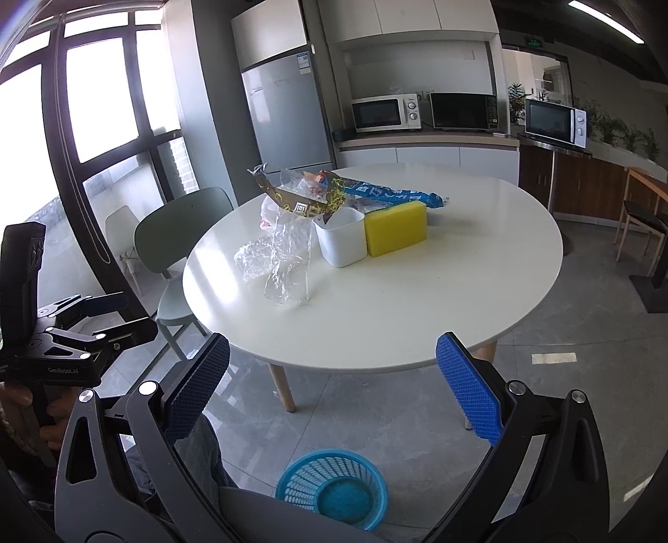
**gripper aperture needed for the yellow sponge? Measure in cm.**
5.9 cm

